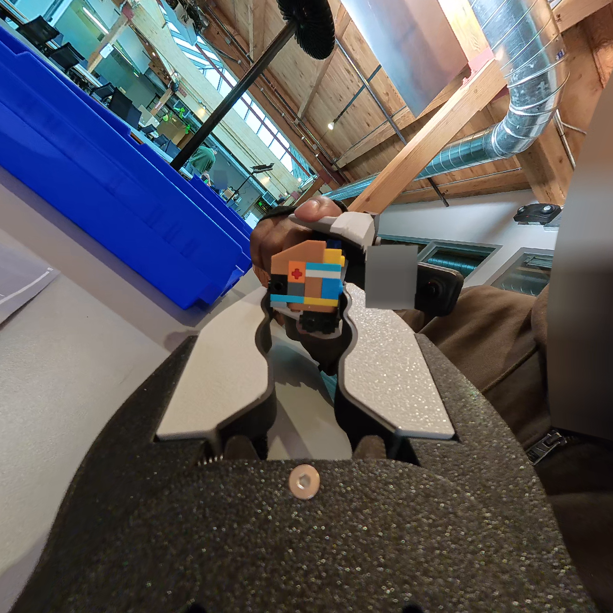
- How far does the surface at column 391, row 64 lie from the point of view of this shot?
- 179 centimeters
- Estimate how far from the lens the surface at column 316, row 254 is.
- 12 centimeters
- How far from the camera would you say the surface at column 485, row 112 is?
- 244 centimeters
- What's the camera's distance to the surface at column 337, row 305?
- 12 centimeters
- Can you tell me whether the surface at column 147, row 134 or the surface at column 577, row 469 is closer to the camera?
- the surface at column 577, row 469
